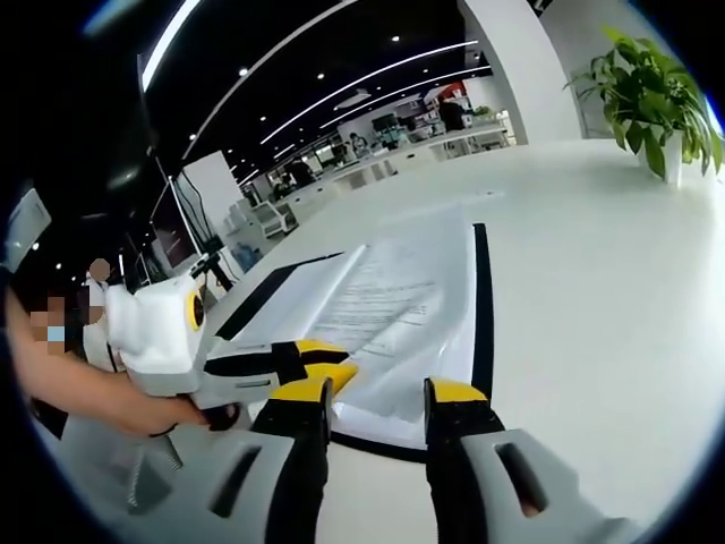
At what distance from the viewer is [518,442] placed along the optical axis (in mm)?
51

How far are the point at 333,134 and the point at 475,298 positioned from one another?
6.27 metres

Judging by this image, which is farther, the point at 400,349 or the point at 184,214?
the point at 184,214

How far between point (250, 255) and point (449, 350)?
4023 mm

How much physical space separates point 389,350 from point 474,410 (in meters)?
0.12

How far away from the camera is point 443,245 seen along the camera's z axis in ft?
1.03

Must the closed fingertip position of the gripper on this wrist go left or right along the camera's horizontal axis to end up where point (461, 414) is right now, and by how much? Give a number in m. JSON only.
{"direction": "right", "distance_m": 0.029}

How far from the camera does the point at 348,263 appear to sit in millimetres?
380

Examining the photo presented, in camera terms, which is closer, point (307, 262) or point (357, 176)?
point (307, 262)

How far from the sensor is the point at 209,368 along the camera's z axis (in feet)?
0.48

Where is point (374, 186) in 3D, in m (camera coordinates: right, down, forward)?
(0.010, -0.388, 0.973)

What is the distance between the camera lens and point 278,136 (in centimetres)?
465.8

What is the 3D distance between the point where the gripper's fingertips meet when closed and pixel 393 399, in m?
0.04

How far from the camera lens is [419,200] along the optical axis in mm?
557

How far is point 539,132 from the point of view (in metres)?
1.70

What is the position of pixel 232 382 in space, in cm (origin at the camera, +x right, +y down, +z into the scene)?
(-10.1, 7.6, 13.9)

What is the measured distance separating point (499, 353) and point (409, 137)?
11.484 feet

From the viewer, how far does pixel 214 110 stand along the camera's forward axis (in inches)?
89.54

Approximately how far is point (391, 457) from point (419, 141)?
12.183 ft

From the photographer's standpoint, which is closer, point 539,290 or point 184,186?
point 539,290

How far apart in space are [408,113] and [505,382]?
5.32 m

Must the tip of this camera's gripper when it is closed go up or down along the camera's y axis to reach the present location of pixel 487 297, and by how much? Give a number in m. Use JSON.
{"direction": "up", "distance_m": 0.042}

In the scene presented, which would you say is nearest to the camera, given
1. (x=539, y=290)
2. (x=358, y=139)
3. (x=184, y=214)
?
(x=539, y=290)

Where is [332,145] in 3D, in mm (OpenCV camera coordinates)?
(-986, -3274, 5260)

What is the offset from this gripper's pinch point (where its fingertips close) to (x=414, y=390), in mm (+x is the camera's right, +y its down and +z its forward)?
(25, 17, 26)

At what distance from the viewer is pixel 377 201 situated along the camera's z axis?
723 mm

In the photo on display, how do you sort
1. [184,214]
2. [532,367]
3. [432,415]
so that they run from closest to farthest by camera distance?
[432,415], [532,367], [184,214]
